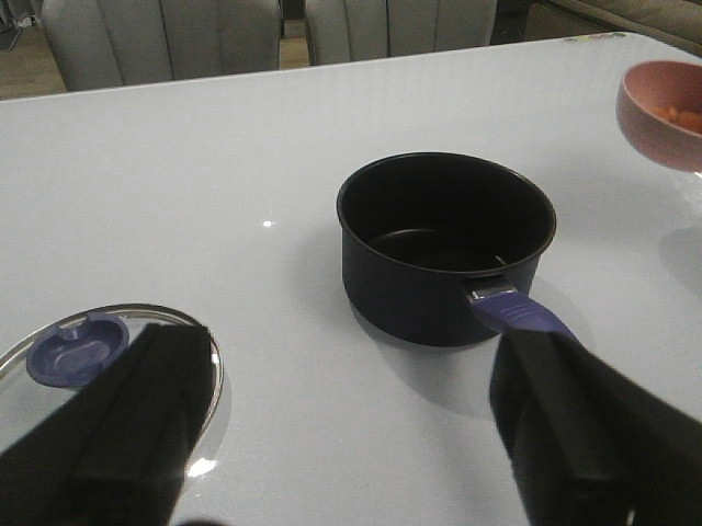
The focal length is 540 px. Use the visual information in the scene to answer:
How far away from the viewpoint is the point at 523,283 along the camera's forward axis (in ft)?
1.28

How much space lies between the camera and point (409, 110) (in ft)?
2.51

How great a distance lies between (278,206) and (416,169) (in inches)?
6.47

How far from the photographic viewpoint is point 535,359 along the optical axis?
0.10m

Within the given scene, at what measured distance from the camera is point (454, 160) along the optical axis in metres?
0.47

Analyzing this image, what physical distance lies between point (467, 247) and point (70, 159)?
47.2cm

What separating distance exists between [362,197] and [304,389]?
17.6cm

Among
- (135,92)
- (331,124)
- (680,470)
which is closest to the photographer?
(680,470)

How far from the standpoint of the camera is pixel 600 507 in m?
0.07

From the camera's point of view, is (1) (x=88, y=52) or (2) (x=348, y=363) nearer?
(2) (x=348, y=363)

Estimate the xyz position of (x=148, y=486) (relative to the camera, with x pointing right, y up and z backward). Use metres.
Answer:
(-0.026, -0.032, -0.070)

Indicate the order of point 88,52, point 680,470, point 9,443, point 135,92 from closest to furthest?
point 680,470 → point 9,443 → point 135,92 → point 88,52

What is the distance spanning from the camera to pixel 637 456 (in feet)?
0.25

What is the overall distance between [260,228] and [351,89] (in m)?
0.37

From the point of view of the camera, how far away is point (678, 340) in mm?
428

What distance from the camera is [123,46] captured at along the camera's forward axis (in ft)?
3.79

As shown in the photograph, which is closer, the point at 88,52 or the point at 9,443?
the point at 9,443

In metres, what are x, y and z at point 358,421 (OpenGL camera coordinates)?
(0.004, -0.124, -0.367)

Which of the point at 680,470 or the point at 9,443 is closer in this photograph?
the point at 680,470

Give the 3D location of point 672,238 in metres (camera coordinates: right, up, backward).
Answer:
(0.312, 0.000, -0.528)

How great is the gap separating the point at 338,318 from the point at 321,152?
0.28 meters

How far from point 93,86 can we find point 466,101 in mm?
786

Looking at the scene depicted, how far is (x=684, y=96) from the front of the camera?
0.50 meters
